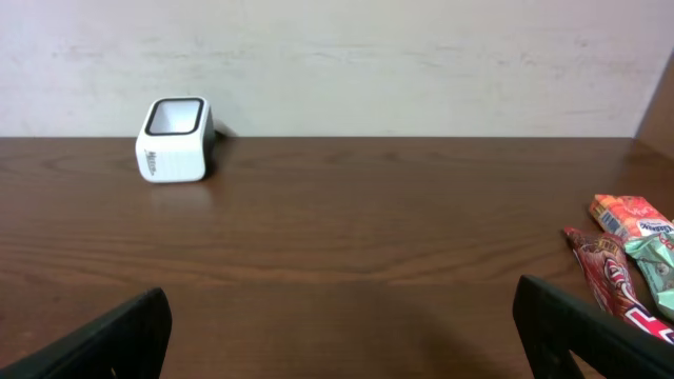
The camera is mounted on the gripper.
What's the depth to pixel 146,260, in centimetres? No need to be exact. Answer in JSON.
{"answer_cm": 35}
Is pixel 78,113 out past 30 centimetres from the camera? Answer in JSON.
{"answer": true}
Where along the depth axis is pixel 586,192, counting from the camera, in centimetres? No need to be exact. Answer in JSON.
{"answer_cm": 47}
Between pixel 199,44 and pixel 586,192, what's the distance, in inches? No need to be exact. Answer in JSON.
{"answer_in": 24}
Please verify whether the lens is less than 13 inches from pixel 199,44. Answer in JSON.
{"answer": false}
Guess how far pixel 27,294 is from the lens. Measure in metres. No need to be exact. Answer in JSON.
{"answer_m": 0.31}
